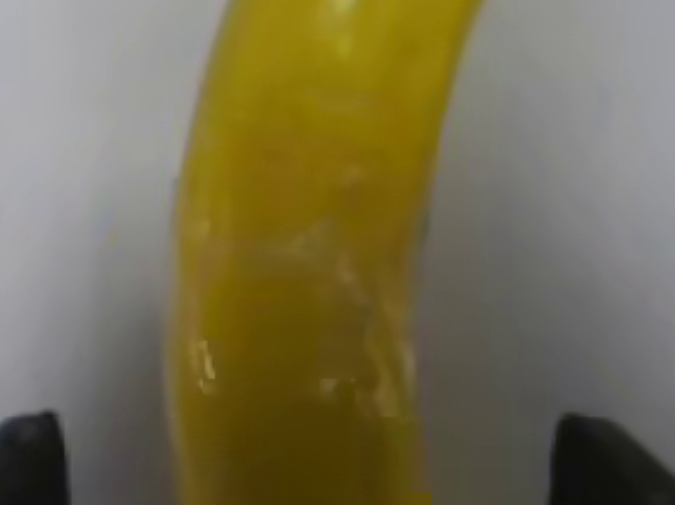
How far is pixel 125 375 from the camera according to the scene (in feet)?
0.582

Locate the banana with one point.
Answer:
(339,251)

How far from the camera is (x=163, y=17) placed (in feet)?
0.543

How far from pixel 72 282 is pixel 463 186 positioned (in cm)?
6.0

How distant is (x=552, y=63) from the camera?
0.559 ft

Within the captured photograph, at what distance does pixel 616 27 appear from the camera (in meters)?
0.169

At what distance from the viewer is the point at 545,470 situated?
185mm

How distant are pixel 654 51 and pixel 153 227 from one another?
77 mm

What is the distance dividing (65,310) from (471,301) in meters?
0.061

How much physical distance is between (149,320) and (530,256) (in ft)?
0.191

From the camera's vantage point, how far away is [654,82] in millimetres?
171

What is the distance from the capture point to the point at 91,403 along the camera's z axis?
0.178 m

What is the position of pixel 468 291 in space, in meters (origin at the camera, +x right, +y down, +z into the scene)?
(0.020, 0.006, 0.178)

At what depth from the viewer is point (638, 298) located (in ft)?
0.588

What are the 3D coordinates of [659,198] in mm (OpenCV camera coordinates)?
(47, -8, 175)
